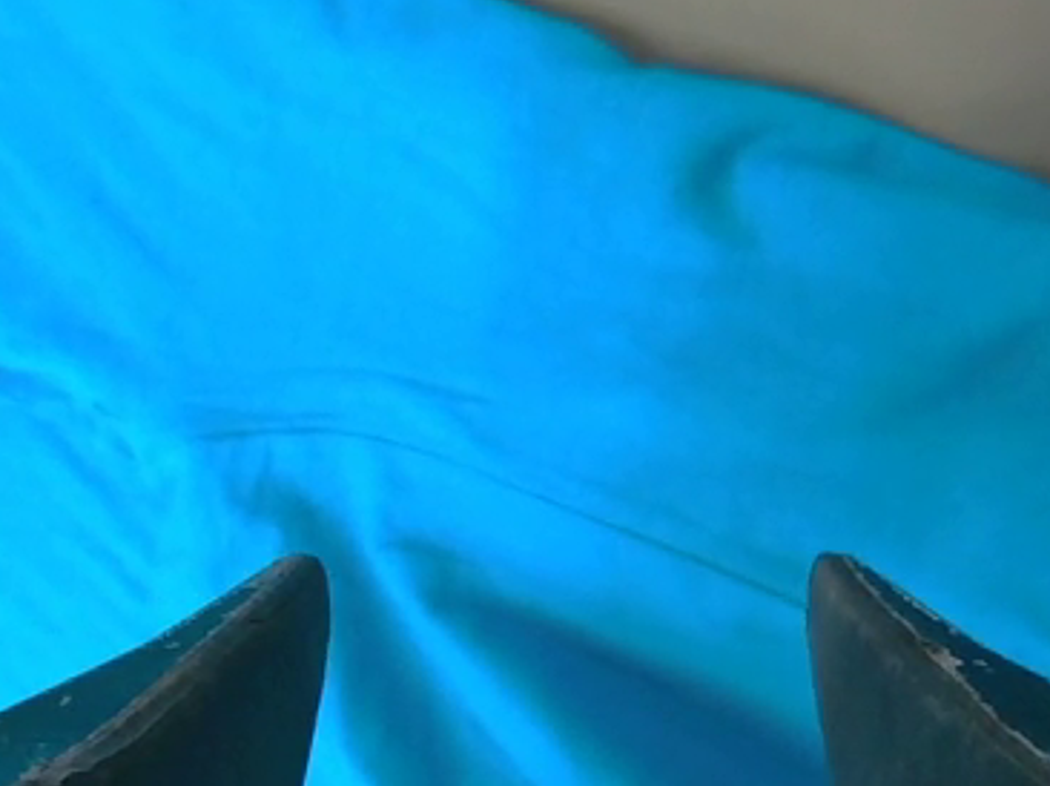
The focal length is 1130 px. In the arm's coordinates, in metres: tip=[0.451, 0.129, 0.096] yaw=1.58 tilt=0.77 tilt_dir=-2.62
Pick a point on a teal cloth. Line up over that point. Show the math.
Teal cloth: pixel (537, 299)
Going straight down, the gripper lands at: (735, 455)
Gap right in the image ~ -0.041 m
Gap up in the image ~ 0.026 m
Image right, in the arm's axes = (cos(yaw), sin(yaw)) = (cos(1.58), sin(1.58)) = (-0.009, 1.000)
Image up, in the arm's axes = (-sin(yaw), cos(yaw)) = (-1.000, -0.009)
Move = gap right * image right + gap up * image up = -0.041 * (-0.009, 1.000) + 0.026 * (-1.000, -0.009) = (-0.026, -0.041) m
New position = tip + move = (0.451, 0.129) + (-0.026, -0.041) = (0.425, 0.088) m
Distance to move = sqrt((-0.026)**2 + (-0.041)**2) = 0.049 m
Already lined up (within 0.02 m)? 0.049 >= 0.02, so no
